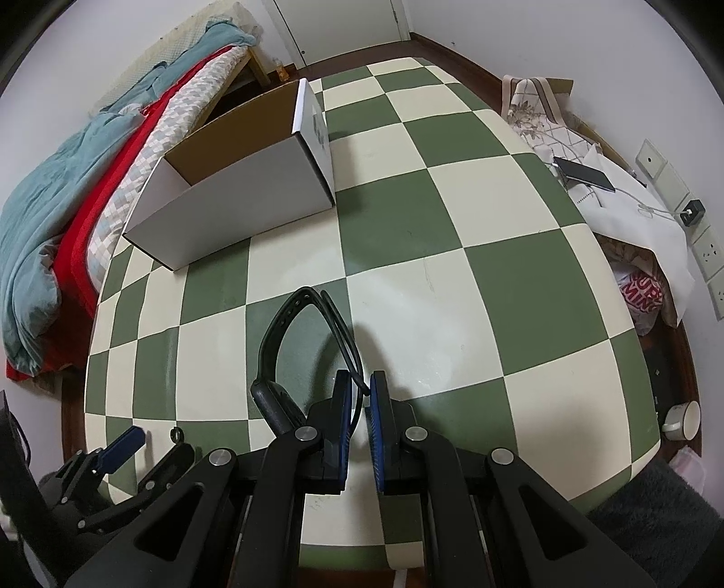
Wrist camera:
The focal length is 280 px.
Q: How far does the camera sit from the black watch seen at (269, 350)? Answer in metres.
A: Its depth is about 0.125 metres.
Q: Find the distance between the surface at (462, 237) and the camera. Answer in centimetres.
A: Estimated at 16.3 centimetres.
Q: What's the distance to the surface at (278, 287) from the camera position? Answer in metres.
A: About 0.184 metres.
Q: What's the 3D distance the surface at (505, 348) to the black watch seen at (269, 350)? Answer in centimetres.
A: It's about 11.9 centimetres.
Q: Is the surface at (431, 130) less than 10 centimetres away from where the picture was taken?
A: no
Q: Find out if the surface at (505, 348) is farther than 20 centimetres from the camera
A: no
